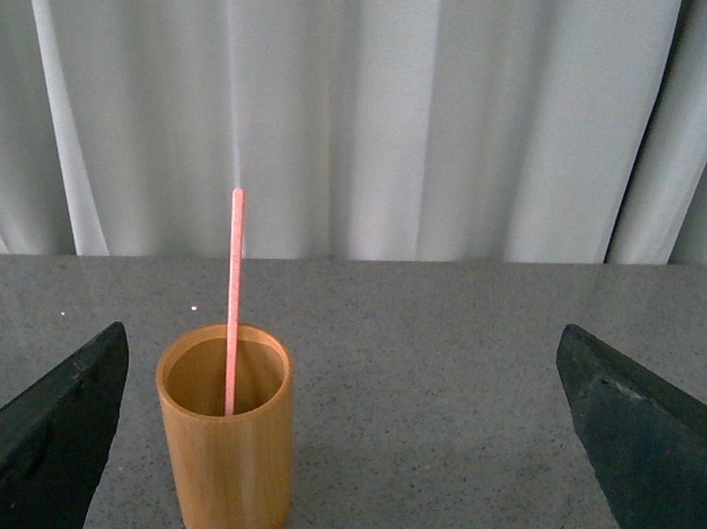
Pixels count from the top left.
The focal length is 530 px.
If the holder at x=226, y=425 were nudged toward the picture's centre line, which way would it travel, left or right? Right
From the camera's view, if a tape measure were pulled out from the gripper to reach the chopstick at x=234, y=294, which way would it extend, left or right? Left
